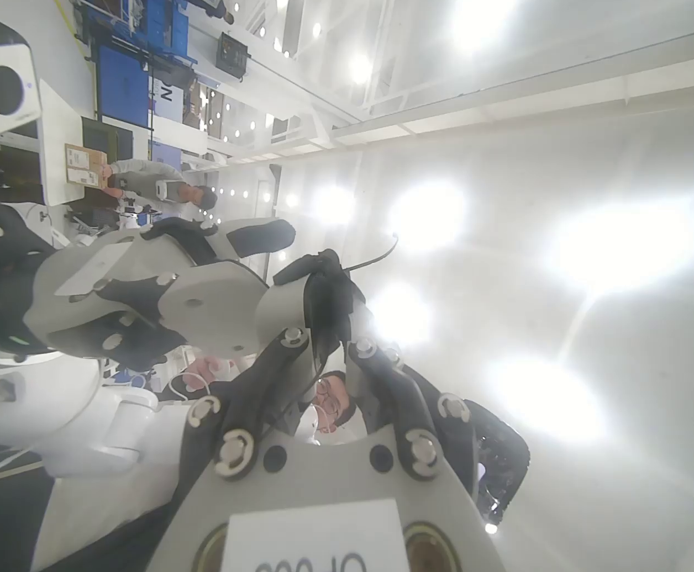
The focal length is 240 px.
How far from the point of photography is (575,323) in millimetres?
3192

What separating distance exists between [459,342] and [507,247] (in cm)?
159.2

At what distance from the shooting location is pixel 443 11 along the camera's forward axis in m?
3.57

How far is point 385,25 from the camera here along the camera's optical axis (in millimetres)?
4265

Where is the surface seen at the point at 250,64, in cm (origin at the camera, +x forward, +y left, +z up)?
(449.3, 184.4, 417.1)

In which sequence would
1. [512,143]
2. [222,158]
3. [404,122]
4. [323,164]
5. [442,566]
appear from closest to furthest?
[442,566], [512,143], [404,122], [323,164], [222,158]

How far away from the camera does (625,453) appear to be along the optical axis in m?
2.98

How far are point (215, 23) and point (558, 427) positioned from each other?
8.05 m

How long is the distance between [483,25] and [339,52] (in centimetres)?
293.3

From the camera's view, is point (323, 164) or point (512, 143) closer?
point (512, 143)

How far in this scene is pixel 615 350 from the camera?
9.850ft

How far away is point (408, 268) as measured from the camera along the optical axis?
452.2cm

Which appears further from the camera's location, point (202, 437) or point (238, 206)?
point (238, 206)

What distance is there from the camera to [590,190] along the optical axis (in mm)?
3008

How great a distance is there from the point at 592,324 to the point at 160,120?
25.803 feet

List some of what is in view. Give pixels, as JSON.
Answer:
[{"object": "tie", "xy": [376, 260]}]

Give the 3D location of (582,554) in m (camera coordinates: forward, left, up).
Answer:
(3.163, -2.817, -3.229)

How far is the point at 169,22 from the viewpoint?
376.3 centimetres
